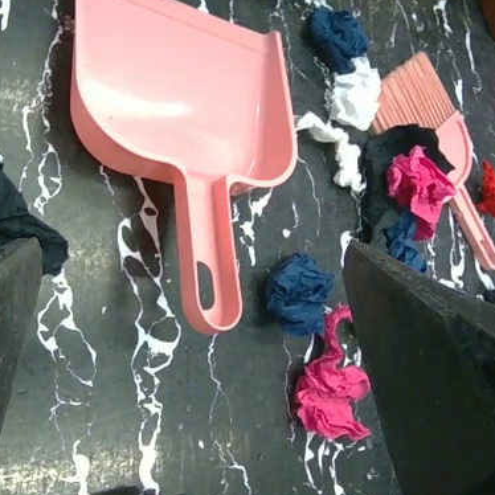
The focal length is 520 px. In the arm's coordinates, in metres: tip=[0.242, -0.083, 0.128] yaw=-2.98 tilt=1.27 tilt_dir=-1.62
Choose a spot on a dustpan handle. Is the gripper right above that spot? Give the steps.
Dustpan handle: at (203, 204)
Going straight down, the gripper lands at: (53, 293)
Offset right in the picture ~ 0.060 m
Offset up in the picture ~ 0.046 m
Picture right, in the arm's axes = (cos(yaw), sin(yaw)) = (cos(-2.98), sin(-2.98)) = (-0.987, -0.161)
Picture up, in the arm's axes = (-sin(yaw), cos(yaw)) = (0.161, -0.987)
Move = offset right * picture right + offset up * picture up = 0.060 * (-0.987, -0.161) + 0.046 * (0.161, -0.987) = (-0.052, -0.055) m
Goal = tip + move = (0.242, -0.083) + (-0.052, -0.055) = (0.190, -0.138) m
Length of the move = sqrt((-0.052)**2 + (-0.055)**2) = 0.076 m
Lined up (within 0.02 m)? 0.076 >= 0.02, so no
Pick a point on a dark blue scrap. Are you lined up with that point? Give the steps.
Dark blue scrap: at (297, 285)
Going straight down, the gripper lands at: (53, 293)
Offset right in the picture ~ 0.134 m
Offset up in the picture ~ 0.014 m
Picture right, in the arm's axes = (cos(yaw), sin(yaw)) = (cos(-2.98), sin(-2.98)) = (-0.987, -0.161)
Picture up, in the arm's axes = (-sin(yaw), cos(yaw)) = (0.161, -0.987)
Move = offset right * picture right + offset up * picture up = 0.134 * (-0.987, -0.161) + 0.014 * (0.161, -0.987) = (-0.130, -0.035) m
Goal = tip + move = (0.242, -0.083) + (-0.130, -0.035) = (0.112, -0.118) m
Length of the move = sqrt((-0.130)**2 + (-0.035)**2) = 0.135 m
Lined up (within 0.02 m)? 0.135 >= 0.02, so no
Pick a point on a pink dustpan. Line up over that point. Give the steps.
Pink dustpan: at (179, 102)
Going straight down, the gripper lands at: (53, 293)
Offset right in the picture ~ 0.062 m
Offset up in the picture ~ 0.115 m
Picture right, in the arm's axes = (cos(yaw), sin(yaw)) = (cos(-2.98), sin(-2.98)) = (-0.987, -0.161)
Picture up, in the arm's axes = (-sin(yaw), cos(yaw)) = (0.161, -0.987)
Move = offset right * picture right + offset up * picture up = 0.062 * (-0.987, -0.161) + 0.115 * (0.161, -0.987) = (-0.043, -0.123) m
Goal = tip + move = (0.242, -0.083) + (-0.043, -0.123) = (0.199, -0.206) m
Length of the move = sqrt((-0.043)**2 + (-0.123)**2) = 0.130 m
Lined up already (within 0.02 m)? 0.130 >= 0.02, so no
